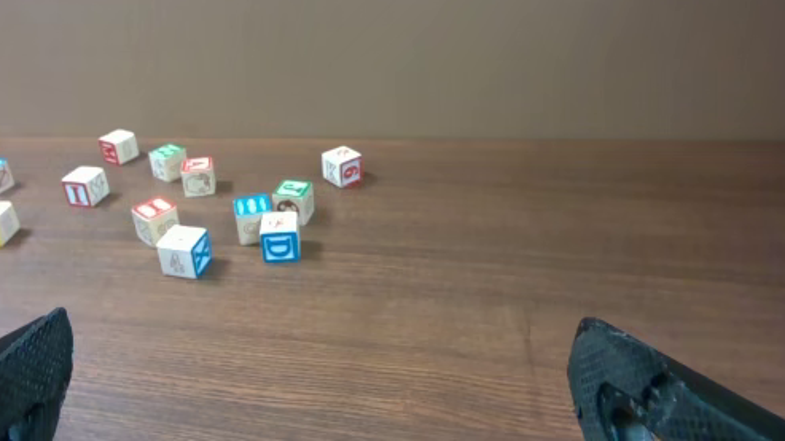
the blue-faced cube seen at column 183, row 247 width (real) = 40 mm
the red-faced cube seen at column 343, row 160 depth value = 512 mm
Euclidean distance the blue-faced cube seen at column 183, row 247 to the red-faced cube seen at column 343, row 160 = 184 mm
